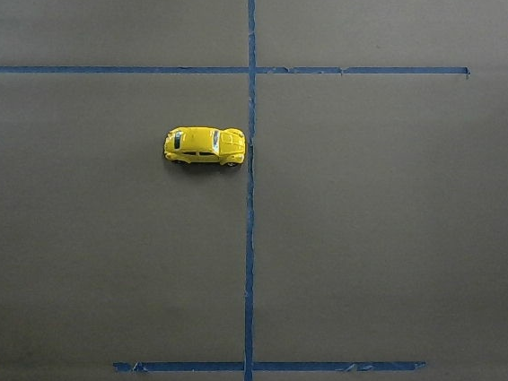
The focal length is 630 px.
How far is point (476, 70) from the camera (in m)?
0.901
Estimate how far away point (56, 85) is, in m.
0.889
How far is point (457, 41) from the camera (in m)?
0.919
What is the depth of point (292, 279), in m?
0.795
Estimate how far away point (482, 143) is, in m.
0.863
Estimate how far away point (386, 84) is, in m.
0.895
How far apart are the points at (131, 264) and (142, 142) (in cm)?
16.7
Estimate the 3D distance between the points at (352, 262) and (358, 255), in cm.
1.3
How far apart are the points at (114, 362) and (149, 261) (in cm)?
12.7
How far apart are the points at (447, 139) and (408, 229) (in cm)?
14.1
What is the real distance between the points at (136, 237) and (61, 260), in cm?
9.8
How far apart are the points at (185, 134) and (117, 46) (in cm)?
19.1
